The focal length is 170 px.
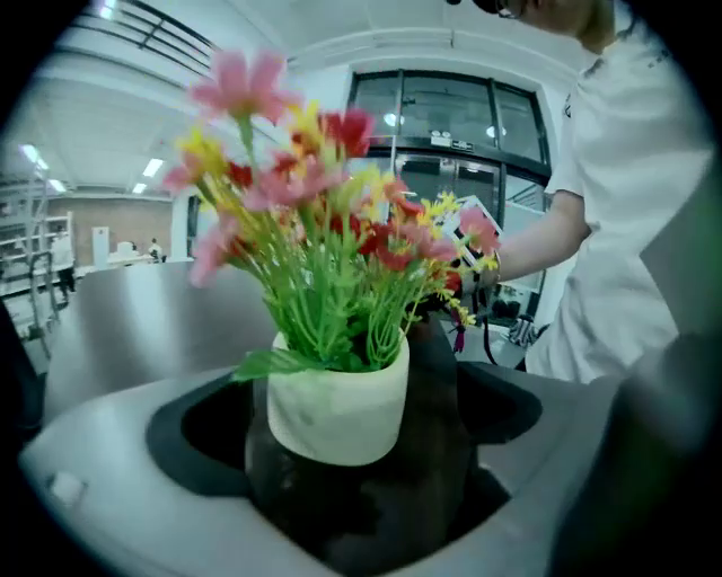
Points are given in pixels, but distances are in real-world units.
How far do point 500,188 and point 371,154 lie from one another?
6.843ft

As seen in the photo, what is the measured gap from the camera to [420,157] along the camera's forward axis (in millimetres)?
2178

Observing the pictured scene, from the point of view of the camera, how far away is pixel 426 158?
2149 millimetres

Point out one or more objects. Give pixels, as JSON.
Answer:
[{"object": "white flower pot", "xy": [340, 404]}]

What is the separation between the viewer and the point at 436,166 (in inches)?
84.24

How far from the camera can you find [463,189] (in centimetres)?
210.1

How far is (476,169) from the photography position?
1.942 meters

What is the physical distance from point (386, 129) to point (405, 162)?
0.803m

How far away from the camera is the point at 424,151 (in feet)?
6.981

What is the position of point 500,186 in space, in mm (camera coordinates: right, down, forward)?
(2059, -1464, 1875)

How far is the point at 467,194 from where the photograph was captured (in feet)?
6.867

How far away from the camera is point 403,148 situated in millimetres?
2191

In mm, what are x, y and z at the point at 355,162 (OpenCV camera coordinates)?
(-78, -2117, 2558)
